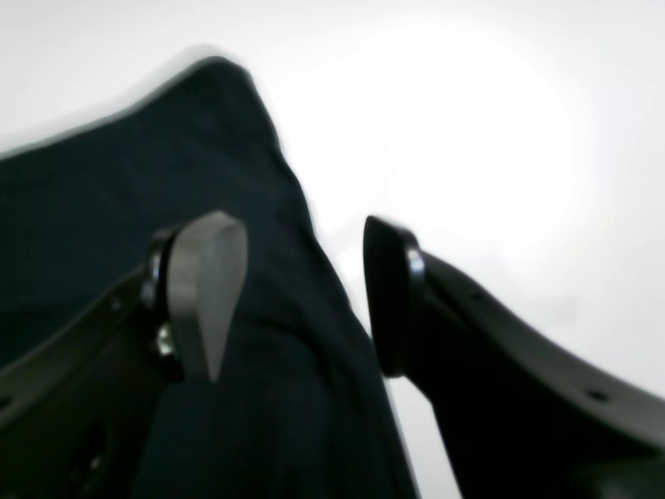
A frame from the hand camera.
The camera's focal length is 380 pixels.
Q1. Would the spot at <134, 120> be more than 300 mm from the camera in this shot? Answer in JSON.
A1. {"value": false}

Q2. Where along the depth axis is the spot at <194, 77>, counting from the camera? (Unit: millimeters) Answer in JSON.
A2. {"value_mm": 241}

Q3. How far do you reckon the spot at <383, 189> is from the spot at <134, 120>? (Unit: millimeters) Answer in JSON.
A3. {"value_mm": 166}

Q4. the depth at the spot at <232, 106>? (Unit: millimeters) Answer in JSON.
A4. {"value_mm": 240}

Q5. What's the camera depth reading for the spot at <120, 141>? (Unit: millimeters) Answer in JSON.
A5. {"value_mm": 231}

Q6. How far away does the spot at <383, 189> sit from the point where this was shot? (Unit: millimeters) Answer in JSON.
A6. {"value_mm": 236}

